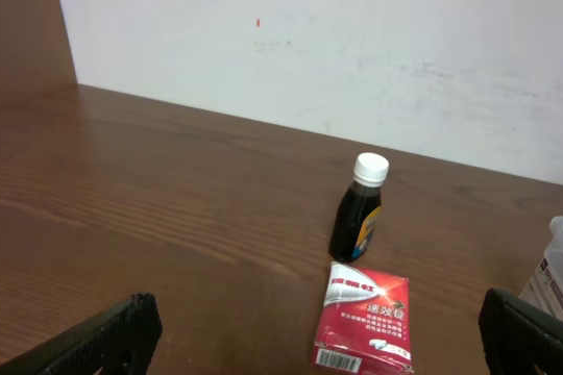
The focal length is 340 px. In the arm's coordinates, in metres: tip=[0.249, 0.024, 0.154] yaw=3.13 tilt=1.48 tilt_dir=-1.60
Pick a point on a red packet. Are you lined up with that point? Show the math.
Red packet: at (362, 342)
Spot straight below the gripper: below the picture
Error right in the picture ~ 0.058 m
Error up in the picture ~ 0.082 m
Picture right, in the arm's axes = (cos(yaw), sin(yaw)) = (cos(3.13), sin(3.13)) = (-1.000, 0.012)
Picture up, in the arm's axes = (-sin(yaw), cos(yaw)) = (-0.012, -1.000)
Move = error right * picture right + error up * picture up = 0.058 * (-1.000, 0.012) + 0.082 * (-0.012, -1.000) = (-0.059, -0.081) m
Target = tip + move = (0.249, 0.024) + (-0.059, -0.081) = (0.190, -0.057) m
Length of the move = sqrt((-0.059)**2 + (-0.081)**2) = 0.100 m
Lined up (within 0.02 m)? 0.100 >= 0.02, so no
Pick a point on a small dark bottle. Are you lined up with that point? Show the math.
Small dark bottle: at (359, 208)
Spot straight below the gripper: below the picture
Error right in the picture ~ 0.062 m
Error up in the picture ~ 0.200 m
Picture right, in the arm's axes = (cos(yaw), sin(yaw)) = (cos(3.13), sin(3.13)) = (-1.000, 0.012)
Picture up, in the arm's axes = (-sin(yaw), cos(yaw)) = (-0.012, -1.000)
Move = error right * picture right + error up * picture up = 0.062 * (-1.000, 0.012) + 0.200 * (-0.012, -1.000) = (-0.064, -0.199) m
Target = tip + move = (0.249, 0.024) + (-0.064, -0.199) = (0.185, -0.175) m
Length of the move = sqrt((-0.064)**2 + (-0.199)**2) = 0.209 m
Lined up (within 0.02 m)? 0.209 >= 0.02, so no
